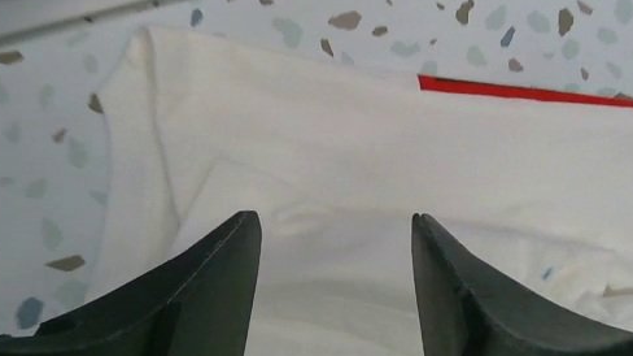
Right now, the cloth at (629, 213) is 26 cm from the gripper tips.
